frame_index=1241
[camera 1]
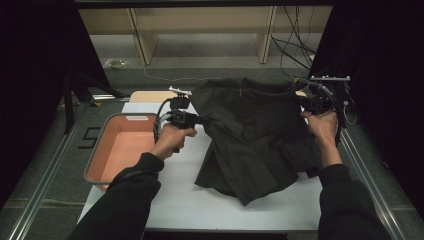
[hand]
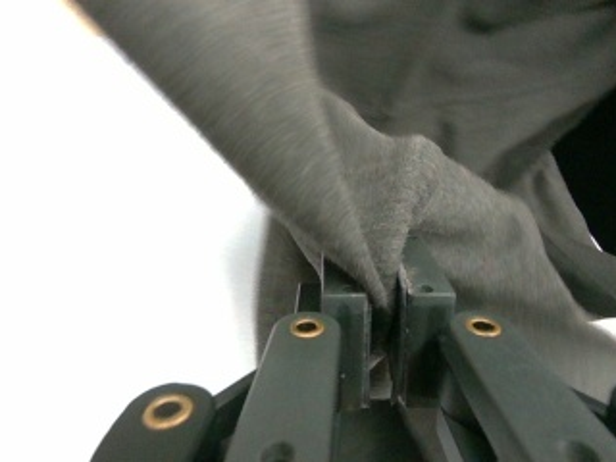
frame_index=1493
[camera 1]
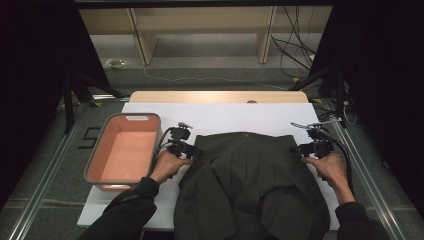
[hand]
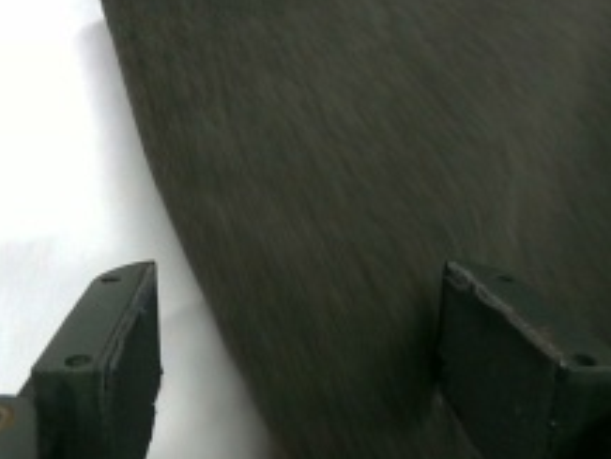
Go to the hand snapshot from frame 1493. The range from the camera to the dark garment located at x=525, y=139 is 0.174 m.
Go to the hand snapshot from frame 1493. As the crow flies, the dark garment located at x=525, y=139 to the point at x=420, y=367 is 0.080 m.
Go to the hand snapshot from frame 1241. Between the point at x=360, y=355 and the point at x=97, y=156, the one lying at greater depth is the point at x=97, y=156.
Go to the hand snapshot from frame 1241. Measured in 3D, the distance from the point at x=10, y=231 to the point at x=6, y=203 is 0.017 m.
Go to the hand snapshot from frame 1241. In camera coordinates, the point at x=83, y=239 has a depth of 0.229 m.
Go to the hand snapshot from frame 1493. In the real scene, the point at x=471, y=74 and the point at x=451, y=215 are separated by 0.050 m, point to point.
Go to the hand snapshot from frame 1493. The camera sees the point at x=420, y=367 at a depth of 0.125 m.
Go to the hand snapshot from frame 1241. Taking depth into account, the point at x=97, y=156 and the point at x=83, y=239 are 0.053 m apart.
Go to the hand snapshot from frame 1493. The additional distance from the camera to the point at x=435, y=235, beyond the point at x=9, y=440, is 0.088 m.
